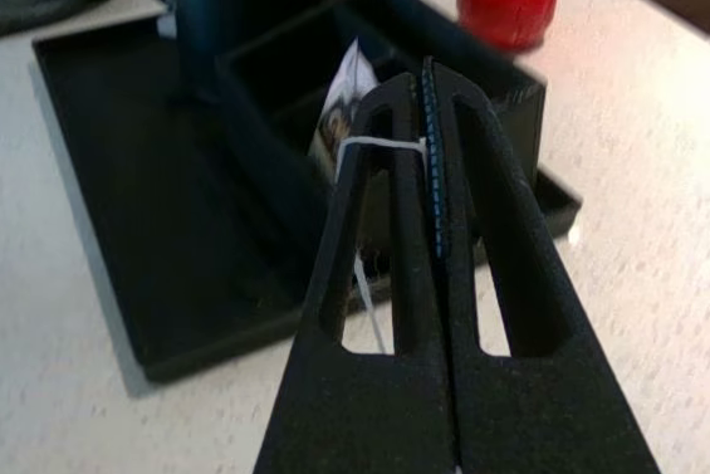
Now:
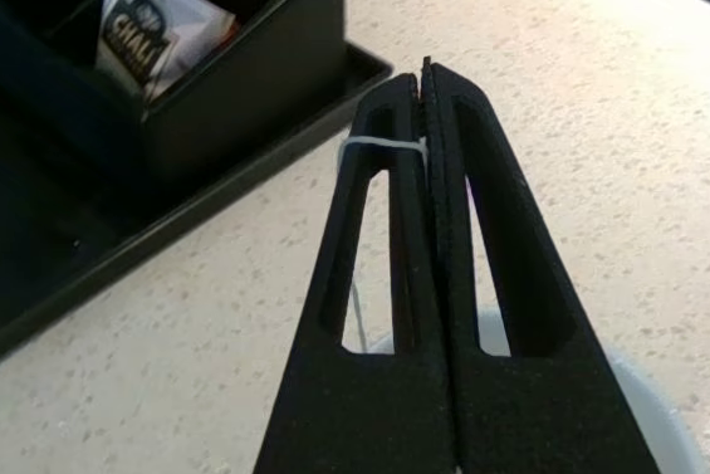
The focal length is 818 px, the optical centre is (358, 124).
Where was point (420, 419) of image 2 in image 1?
on the gripper
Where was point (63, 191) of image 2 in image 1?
[258, 254]
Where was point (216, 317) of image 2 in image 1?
hidden
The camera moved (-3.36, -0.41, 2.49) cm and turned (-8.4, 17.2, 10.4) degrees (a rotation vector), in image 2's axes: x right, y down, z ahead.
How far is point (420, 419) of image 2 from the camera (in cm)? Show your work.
Same point in image 1: it moves with the camera, so can't triangulate
Depth by eye ≈ 7.2 cm
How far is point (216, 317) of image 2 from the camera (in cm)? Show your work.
Same point in image 1: hidden, so can't triangulate
Depth by eye ≈ 33.8 cm
